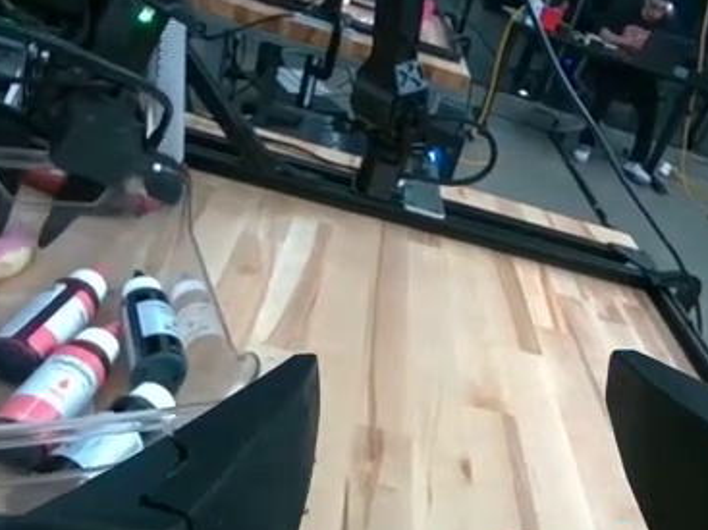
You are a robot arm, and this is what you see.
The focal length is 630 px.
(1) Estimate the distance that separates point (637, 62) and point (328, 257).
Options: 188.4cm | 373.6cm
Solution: 373.6cm
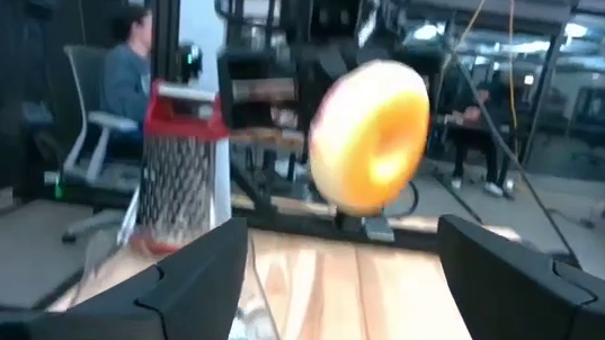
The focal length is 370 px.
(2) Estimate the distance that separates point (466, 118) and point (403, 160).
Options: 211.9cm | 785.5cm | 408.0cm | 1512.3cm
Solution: 408.0cm
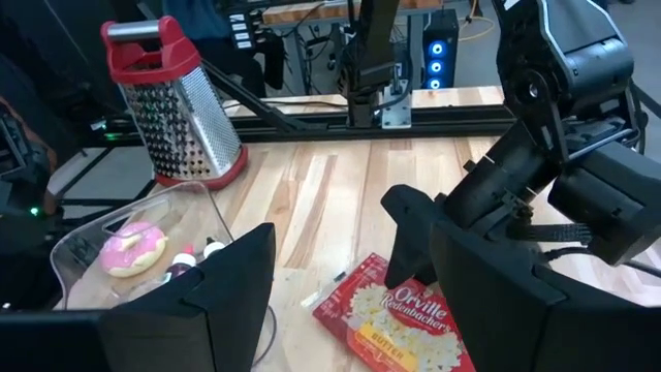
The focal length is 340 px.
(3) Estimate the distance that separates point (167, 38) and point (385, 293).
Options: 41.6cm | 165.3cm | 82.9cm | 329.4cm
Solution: 41.6cm
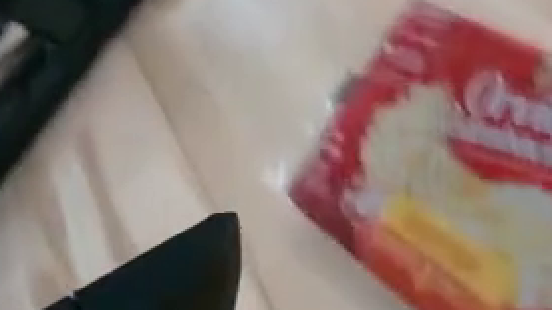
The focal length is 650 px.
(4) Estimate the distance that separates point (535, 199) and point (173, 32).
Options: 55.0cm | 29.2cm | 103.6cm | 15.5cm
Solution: 29.2cm
